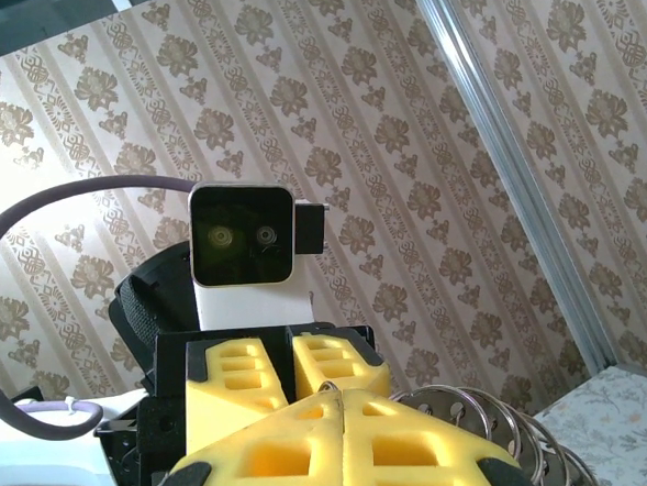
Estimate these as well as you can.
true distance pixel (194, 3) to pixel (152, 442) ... 763 millimetres
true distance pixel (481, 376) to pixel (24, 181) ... 857 millimetres
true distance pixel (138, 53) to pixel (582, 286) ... 896 millimetres
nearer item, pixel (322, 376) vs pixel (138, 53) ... pixel (322, 376)
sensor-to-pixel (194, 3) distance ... 735 millimetres
